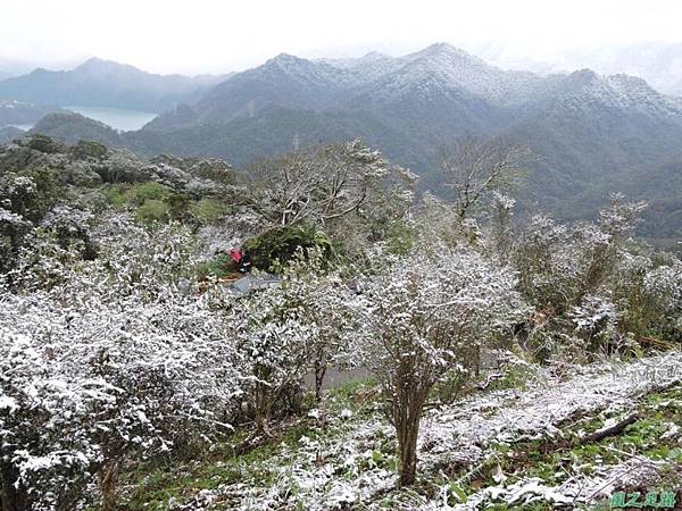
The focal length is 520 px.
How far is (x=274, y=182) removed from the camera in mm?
22844

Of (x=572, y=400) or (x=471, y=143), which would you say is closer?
(x=572, y=400)

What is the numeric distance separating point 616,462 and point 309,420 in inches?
183

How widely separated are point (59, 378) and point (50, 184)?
15.1 metres

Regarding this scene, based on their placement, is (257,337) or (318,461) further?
(257,337)

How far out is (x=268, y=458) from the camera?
240 inches

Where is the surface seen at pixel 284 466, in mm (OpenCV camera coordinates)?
(-601, 2251, 5555)

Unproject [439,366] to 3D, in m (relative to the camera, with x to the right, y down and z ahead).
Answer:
(0.80, 0.90, 4.25)

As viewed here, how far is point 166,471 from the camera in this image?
6.42 m

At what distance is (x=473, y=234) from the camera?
51.0 ft

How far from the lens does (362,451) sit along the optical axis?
18.1 ft

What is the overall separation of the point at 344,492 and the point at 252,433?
305cm

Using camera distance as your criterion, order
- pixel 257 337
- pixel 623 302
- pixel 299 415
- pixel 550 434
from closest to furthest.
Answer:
pixel 550 434 → pixel 257 337 → pixel 299 415 → pixel 623 302

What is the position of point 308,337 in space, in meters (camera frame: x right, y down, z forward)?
(-0.41, 1.06, 6.66)

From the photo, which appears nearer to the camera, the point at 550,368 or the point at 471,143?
the point at 550,368

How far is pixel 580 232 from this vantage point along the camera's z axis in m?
13.4

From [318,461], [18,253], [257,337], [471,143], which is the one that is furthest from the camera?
[471,143]

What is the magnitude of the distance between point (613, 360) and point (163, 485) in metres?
5.68

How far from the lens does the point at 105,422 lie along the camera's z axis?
12.6 feet

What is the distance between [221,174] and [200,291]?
20775 millimetres

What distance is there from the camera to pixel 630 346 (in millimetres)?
8547

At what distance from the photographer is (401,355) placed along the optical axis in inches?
162

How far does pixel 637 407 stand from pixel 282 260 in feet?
43.8
